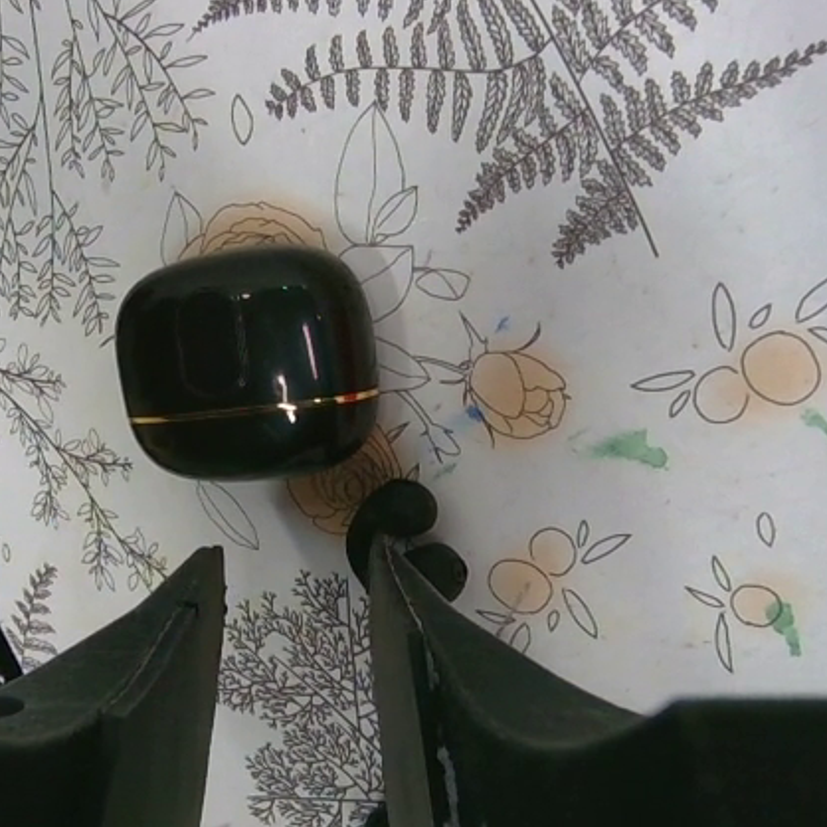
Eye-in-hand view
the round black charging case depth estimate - 14 cm.
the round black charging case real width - 5 cm.
